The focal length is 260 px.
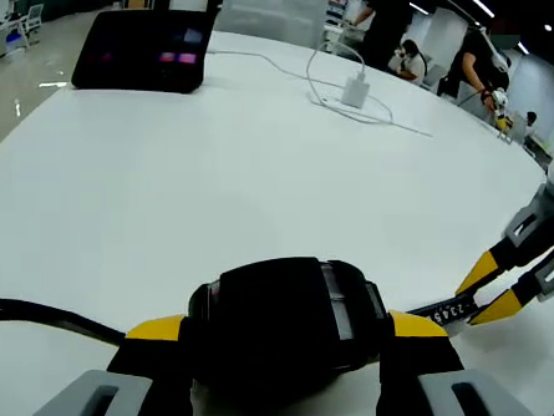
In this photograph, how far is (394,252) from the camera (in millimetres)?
235

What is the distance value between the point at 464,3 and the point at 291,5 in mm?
5715

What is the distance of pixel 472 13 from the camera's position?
3.29 m

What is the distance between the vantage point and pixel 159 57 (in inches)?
13.19

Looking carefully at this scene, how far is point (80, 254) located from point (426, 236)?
1.097 feet

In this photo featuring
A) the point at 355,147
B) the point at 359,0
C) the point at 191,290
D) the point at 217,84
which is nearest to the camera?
the point at 191,290

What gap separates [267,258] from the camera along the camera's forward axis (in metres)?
0.20

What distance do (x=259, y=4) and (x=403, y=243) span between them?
1076mm

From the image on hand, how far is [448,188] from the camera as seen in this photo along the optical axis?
36.3cm

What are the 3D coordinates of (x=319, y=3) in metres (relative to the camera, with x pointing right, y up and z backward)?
(0.170, 0.882, -0.874)

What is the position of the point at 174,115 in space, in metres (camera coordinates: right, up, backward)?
(-0.137, 0.121, -0.317)

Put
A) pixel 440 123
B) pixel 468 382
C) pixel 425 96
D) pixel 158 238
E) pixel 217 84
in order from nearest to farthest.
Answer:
pixel 468 382, pixel 158 238, pixel 217 84, pixel 440 123, pixel 425 96

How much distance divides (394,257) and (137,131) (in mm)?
313

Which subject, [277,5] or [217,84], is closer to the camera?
[217,84]

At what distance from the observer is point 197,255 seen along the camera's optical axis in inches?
7.34

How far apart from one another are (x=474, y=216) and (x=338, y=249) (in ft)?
0.91

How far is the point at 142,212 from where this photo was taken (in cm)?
19.9

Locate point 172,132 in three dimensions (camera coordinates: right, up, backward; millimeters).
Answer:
(-126, 88, -288)

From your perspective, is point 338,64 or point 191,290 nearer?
point 191,290

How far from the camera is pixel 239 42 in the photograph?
2.383 ft

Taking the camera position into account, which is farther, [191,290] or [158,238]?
[158,238]

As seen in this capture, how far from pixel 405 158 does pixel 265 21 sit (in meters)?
0.90

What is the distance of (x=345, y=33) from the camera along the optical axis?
251.2cm
